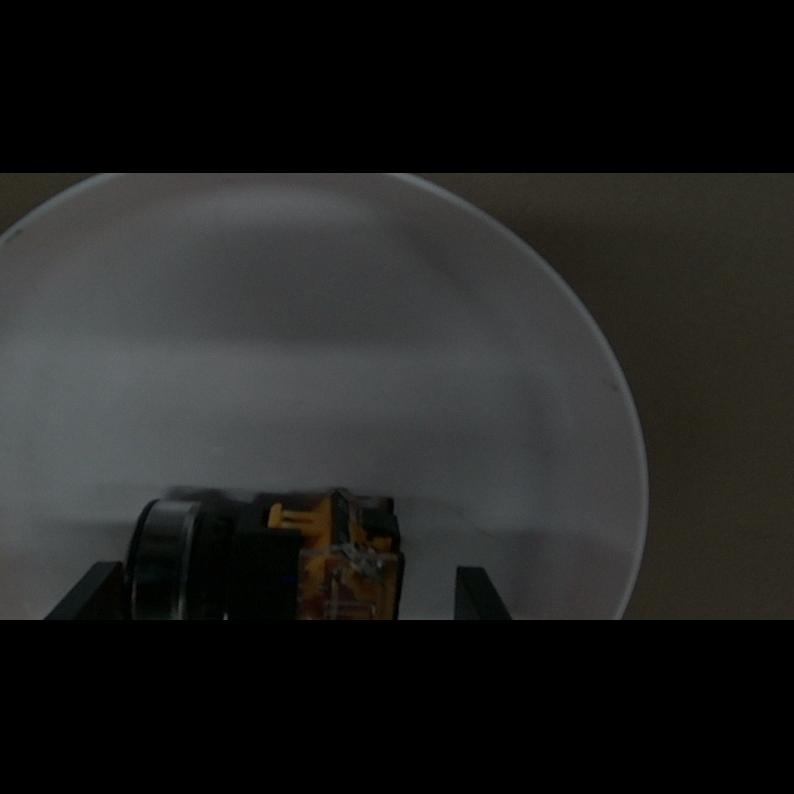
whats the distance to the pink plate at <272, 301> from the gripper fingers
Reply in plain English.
The straight-line distance between the gripper tips and the pink plate at <272, 301> is 8.1 cm.
